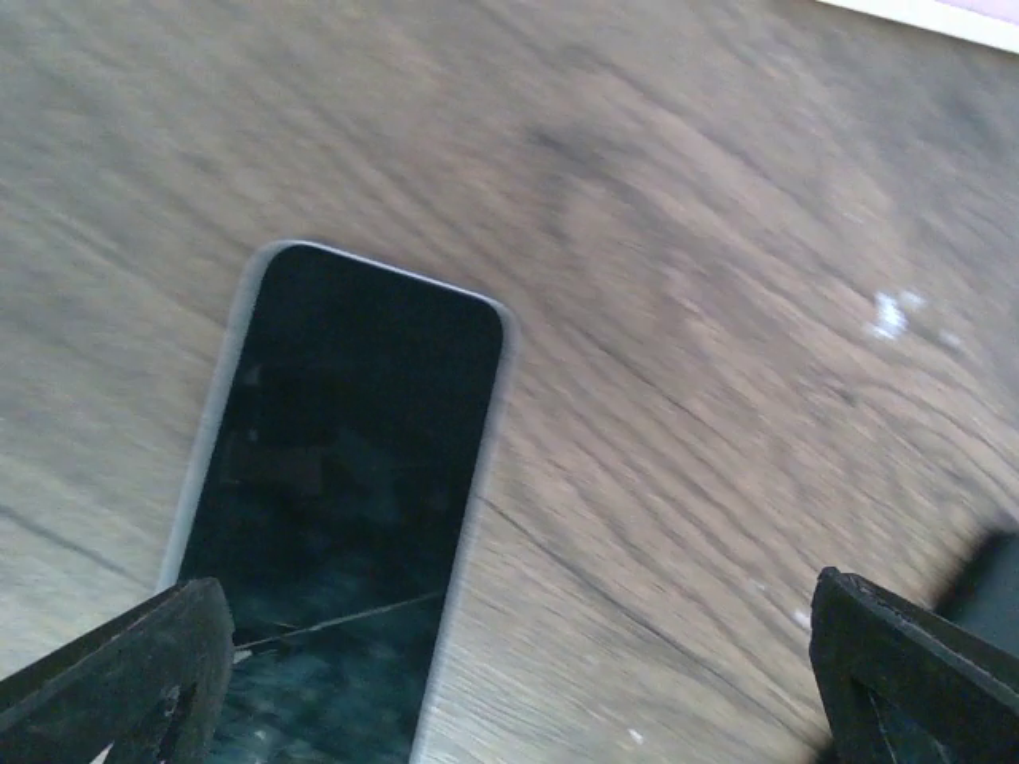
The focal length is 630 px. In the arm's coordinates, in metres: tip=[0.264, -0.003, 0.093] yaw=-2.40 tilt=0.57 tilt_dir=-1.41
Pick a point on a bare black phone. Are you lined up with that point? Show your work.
Bare black phone: at (338, 462)
Going straight down, the gripper lands at: (423, 527)
Offset right in the image ~ -0.023 m
Offset up in the image ~ 0.018 m
Image right, in the arm's axes = (cos(yaw), sin(yaw)) = (cos(-2.40), sin(-2.40)) = (-0.737, -0.675)
Image up, in the arm's axes = (-sin(yaw), cos(yaw)) = (0.675, -0.737)
Move = offset right * image right + offset up * image up = -0.023 * (-0.737, -0.675) + 0.018 * (0.675, -0.737) = (0.029, 0.002) m
Target = tip + move = (0.264, -0.003) + (0.029, 0.002) = (0.293, -0.001) m
Length of the move = sqrt(0.029**2 + 0.002**2) = 0.029 m
Lined up (within 0.02 m)? 0.029 >= 0.02, so no
